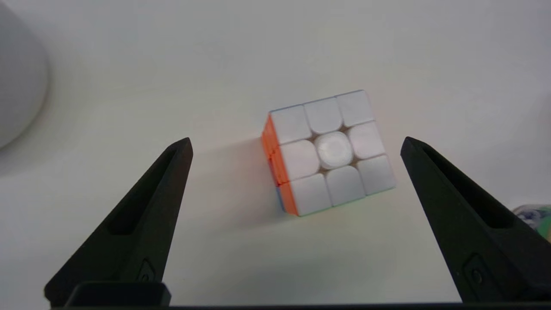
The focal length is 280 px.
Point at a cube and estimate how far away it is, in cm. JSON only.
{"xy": [322, 142], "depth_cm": 14.3}
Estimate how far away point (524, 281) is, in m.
0.061
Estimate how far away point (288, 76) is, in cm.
20.8
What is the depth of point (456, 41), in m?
0.233
